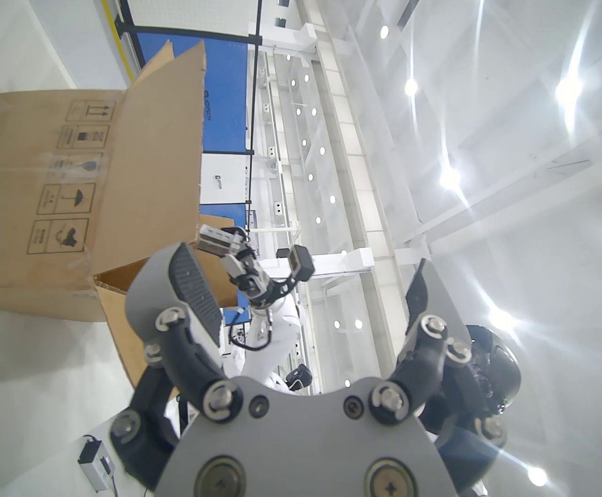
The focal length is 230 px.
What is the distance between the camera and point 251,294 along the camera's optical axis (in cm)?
41.1

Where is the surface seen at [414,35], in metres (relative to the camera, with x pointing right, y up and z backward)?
(2.087, 4.176, -4.104)

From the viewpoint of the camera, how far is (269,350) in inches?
19.63

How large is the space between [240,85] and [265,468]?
2830 millimetres

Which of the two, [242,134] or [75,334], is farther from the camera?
[242,134]

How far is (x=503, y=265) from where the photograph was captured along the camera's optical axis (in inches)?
134.68

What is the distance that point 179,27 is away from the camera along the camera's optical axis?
5.652 ft

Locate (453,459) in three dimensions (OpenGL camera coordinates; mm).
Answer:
(38, -56, -54)

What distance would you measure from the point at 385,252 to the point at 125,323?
5.248 meters

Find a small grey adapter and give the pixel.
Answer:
[93,463]

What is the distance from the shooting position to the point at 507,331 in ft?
11.071

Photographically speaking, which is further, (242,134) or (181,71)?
(242,134)

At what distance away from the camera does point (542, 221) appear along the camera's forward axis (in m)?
2.923

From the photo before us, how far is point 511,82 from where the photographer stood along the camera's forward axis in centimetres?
298.7

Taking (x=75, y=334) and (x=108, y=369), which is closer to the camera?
(x=75, y=334)

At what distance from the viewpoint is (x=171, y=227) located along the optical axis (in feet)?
0.568

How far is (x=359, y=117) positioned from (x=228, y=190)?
388.9 cm

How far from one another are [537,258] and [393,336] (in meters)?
2.794
